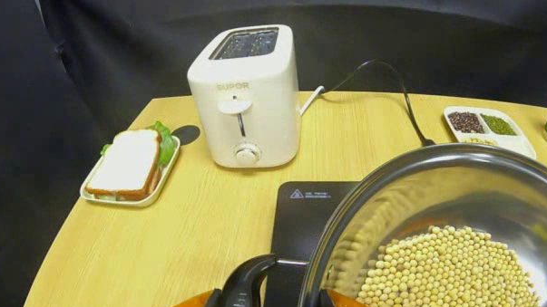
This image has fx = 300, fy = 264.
Question: Tell me the distance between the camera and the white toaster at column 246, row 99. (in inches) No need to be exact.
Answer: 12

Question: Tell me the distance between the camera and the tray at column 95, row 196. (in inches) No need to be exact.
Answer: 13

Question: Tell me the distance between the camera and the shiny round stainless-steel pot at column 472, row 266. (in inches) No need to be exact.
Answer: 7

Question: Tell me the distance between the camera and point column 505, row 166. (in inches) No need to be exact.
Answer: 7

Question: Tell me the distance between the camera and the black flat induction cooktop at column 304, row 202. (in inches) No need to be exact.
Answer: 11

Question: Tell me the distance between the camera and point column 296, row 84. (in inches) No need to be exact.
Answer: 15

Question: i need the depth for point column 389, row 115
(in inches) No need to be exact.
Answer: 18

Question: Camera-to-point column 492, row 241 range (inches)? No need to be exact.
Answer: 7

